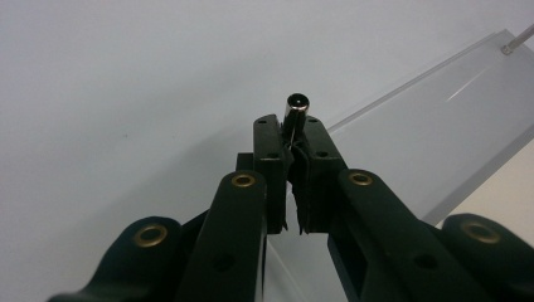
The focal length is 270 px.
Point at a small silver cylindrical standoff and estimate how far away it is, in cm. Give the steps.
Location: (297, 106)
Opposite edges: (289, 139), (300, 94)
Size in the image = √((300 − 289)² + (139 − 94)²) = 46 px
True size ≈ 1.7 cm
Depth = focal length × true size / size in the image = 270 × 1.7 / 46 = 10.0 cm
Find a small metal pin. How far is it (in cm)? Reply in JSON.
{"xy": [506, 49], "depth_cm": 22.6}
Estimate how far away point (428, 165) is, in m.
0.171
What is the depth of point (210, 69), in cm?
15.3
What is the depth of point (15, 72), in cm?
12.9
